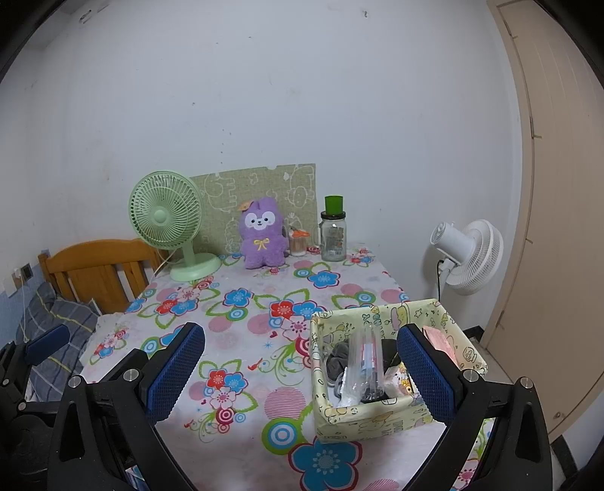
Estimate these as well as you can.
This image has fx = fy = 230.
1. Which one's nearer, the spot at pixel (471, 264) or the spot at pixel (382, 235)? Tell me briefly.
The spot at pixel (471, 264) sits closer.
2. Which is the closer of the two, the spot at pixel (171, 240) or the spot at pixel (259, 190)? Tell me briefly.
The spot at pixel (171, 240) is in front.
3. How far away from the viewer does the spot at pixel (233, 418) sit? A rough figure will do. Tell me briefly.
It's roughly 25 centimeters from the lens.
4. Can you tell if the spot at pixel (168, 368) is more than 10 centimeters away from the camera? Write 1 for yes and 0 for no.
0
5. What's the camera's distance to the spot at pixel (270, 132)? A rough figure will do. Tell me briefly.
About 65 centimeters from the camera.
